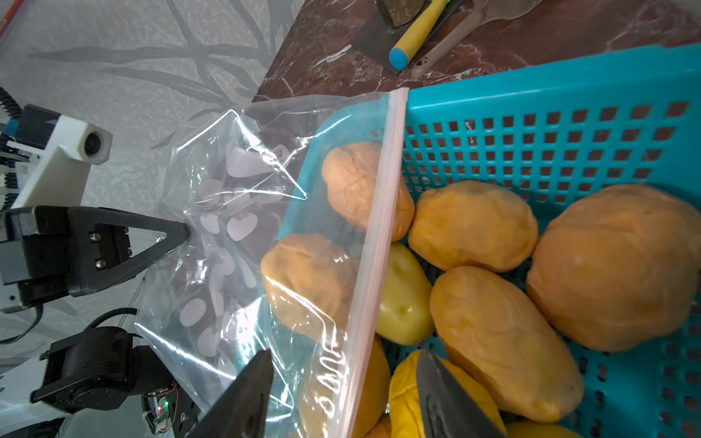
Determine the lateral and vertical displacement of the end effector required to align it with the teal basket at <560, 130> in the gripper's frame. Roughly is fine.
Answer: Right by 12 cm, then up by 7 cm
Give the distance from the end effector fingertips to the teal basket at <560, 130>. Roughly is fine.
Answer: Approx. 16 cm
